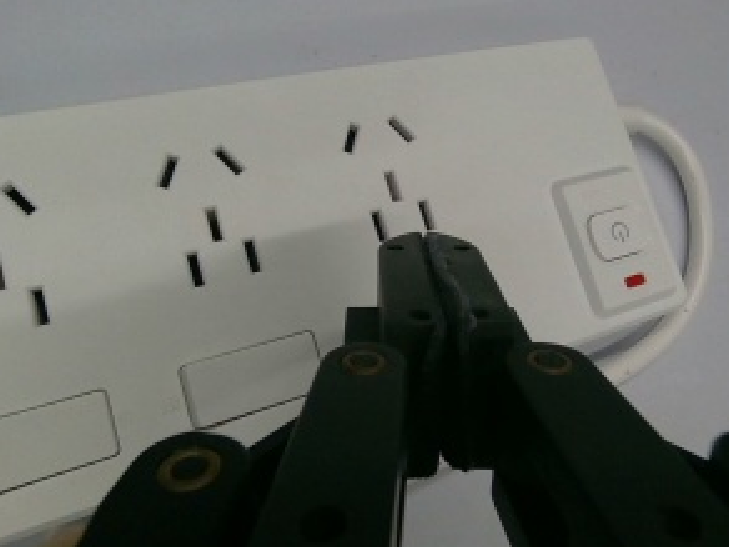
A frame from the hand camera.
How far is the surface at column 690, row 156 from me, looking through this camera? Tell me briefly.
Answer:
17.7 cm or so.
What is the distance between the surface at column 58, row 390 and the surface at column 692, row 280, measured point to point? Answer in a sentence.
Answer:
It comes to 18.2 cm.
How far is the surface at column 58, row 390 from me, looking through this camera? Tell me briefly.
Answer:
11.1 cm from the camera.
